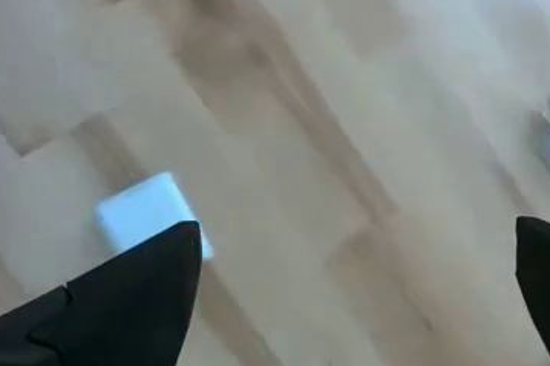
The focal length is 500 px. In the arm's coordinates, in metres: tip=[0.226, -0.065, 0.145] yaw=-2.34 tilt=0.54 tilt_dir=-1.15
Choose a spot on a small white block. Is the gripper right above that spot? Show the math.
Small white block: pixel (143, 210)
Spot straight below the gripper: (275, 239)
Gap right in the image ≈ -0.063 m
Gap up in the image ≈ 0.013 m
Image right, in the arm's axes = (cos(yaw), sin(yaw)) = (cos(-2.34), sin(-2.34)) = (-0.696, -0.718)
Image up, in the arm's axes = (-sin(yaw), cos(yaw)) = (0.718, -0.696)
Move = gap right · image right + gap up · image up = -0.063 · (-0.696, -0.718) + 0.013 · (0.718, -0.696) = (0.053, 0.036) m
Goal = tip + move = (0.226, -0.065) + (0.053, 0.036) = (0.279, -0.029) m
Length of the move = √(0.053² + 0.036²) = 0.064 m
Lined up (within 0.02 m)? 0.064 ≥ 0.02, so no
